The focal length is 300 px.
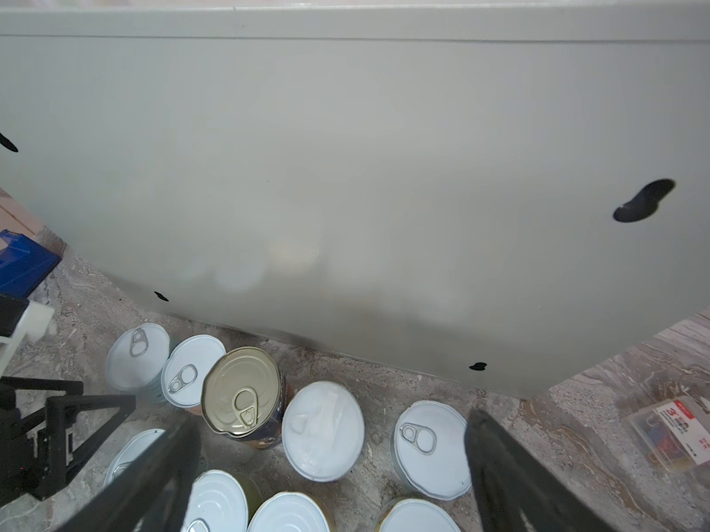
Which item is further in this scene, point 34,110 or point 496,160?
point 34,110

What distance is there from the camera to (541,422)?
0.356 m

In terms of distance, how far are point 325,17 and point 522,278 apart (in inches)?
6.87

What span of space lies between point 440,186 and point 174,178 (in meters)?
0.172

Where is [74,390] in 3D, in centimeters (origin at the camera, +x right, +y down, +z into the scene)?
(-31.3, 13.1, 30.5)

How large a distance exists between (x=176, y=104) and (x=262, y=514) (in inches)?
11.88

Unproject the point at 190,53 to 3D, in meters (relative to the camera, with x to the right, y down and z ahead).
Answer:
(-0.074, -0.090, 0.125)

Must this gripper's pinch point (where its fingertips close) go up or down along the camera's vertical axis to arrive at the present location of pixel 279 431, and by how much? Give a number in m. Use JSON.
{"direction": "down", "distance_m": 0.102}

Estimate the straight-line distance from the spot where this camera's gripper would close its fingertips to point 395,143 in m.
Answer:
0.117

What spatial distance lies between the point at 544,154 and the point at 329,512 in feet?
1.131

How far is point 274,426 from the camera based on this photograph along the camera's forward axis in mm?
274

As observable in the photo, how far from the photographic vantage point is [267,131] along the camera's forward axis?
0.492 ft

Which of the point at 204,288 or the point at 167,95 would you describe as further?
the point at 204,288

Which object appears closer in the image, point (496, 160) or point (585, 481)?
point (496, 160)

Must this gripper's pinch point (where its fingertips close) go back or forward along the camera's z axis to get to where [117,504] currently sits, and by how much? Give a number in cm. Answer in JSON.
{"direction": "back", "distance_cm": 3.7}

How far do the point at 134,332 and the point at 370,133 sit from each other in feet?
1.209

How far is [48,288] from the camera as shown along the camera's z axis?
0.443 metres

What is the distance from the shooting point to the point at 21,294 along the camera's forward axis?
0.425 metres

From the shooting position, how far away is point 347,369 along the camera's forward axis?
382 mm

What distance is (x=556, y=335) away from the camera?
0.796ft

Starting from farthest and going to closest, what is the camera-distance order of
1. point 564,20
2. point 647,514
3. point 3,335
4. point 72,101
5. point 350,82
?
point 647,514 → point 3,335 → point 72,101 → point 350,82 → point 564,20

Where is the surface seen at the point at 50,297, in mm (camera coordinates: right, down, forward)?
(-492, 48, 434)

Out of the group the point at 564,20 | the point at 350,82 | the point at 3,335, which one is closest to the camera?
the point at 564,20

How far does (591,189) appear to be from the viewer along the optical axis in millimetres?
143

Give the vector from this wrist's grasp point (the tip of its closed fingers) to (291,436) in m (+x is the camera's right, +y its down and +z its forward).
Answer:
(-0.047, 0.094, 0.169)

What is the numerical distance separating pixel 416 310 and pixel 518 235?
108 mm

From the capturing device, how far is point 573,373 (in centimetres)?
28.6
